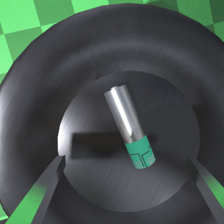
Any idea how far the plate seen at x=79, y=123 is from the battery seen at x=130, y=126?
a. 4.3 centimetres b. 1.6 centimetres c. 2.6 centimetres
a
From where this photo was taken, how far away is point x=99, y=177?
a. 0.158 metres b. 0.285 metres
a
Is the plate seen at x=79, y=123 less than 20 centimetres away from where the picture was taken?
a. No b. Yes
b
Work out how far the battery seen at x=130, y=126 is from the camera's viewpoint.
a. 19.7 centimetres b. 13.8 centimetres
b
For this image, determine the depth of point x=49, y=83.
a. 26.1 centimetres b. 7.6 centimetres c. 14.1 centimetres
c
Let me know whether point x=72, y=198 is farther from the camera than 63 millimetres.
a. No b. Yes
b
